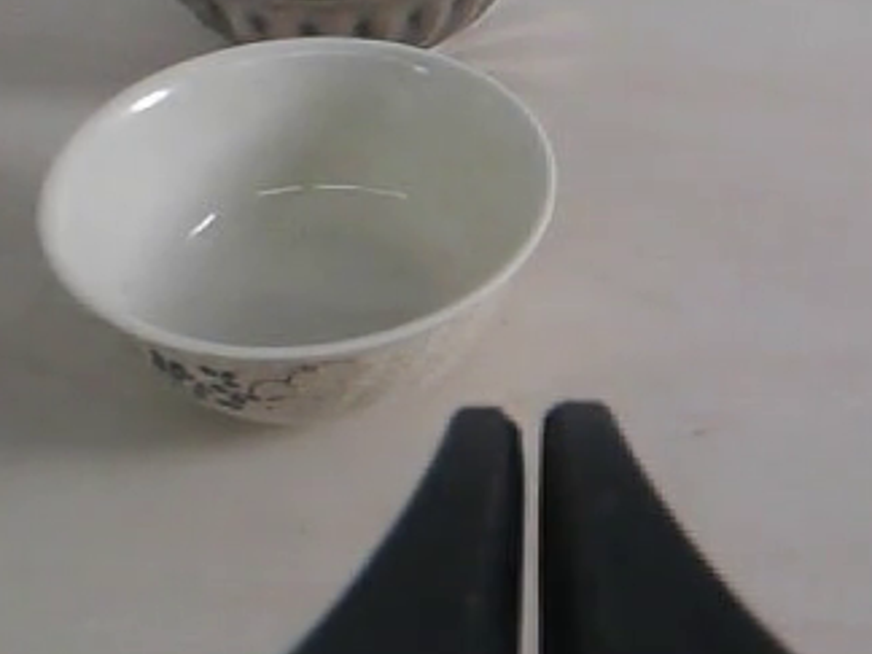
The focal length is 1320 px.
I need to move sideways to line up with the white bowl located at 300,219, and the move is 0.068 meters left.
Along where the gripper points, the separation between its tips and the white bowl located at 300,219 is 0.259 meters.
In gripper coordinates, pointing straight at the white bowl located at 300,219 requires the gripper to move down.
